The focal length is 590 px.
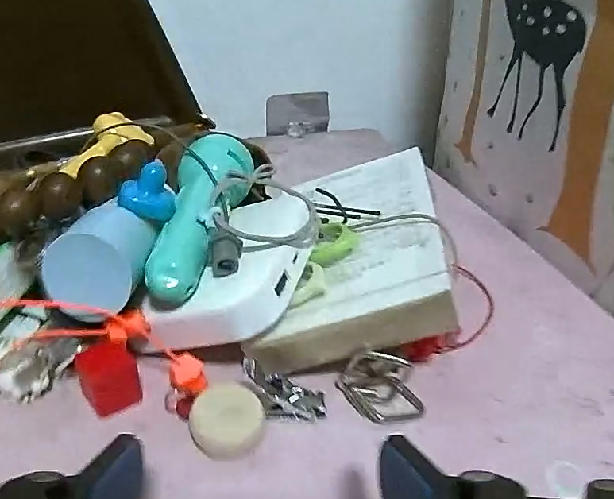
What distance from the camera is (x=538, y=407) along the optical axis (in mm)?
224

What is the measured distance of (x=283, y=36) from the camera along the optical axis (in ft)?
1.476

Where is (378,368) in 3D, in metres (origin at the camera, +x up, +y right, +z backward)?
(-0.047, 0.029, -0.235)

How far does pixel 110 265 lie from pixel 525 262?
0.754 ft

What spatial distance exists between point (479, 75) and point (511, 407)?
24.0 centimetres

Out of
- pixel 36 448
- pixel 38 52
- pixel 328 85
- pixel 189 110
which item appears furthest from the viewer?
pixel 328 85

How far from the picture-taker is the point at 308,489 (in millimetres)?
187

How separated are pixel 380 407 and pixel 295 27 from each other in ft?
1.080

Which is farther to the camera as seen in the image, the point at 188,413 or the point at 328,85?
the point at 328,85

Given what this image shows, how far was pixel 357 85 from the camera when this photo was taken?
0.495 meters

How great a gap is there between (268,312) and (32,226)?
4.12 inches

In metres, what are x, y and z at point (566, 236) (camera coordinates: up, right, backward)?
(0.010, 0.146, -0.312)

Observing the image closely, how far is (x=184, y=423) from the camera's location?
0.210 metres

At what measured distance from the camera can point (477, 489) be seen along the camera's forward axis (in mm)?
94

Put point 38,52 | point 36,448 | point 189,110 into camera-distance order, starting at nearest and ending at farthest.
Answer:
point 36,448, point 38,52, point 189,110

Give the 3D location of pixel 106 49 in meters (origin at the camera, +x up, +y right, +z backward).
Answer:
(0.139, -0.134, -0.375)

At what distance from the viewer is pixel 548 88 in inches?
11.97

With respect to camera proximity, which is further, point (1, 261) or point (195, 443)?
point (1, 261)

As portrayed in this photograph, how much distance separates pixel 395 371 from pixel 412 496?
130 millimetres

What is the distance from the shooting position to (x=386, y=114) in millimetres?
520

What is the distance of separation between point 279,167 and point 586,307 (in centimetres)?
23.6

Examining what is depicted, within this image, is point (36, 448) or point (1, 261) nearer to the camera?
point (36, 448)

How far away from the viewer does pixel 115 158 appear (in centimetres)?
24.7
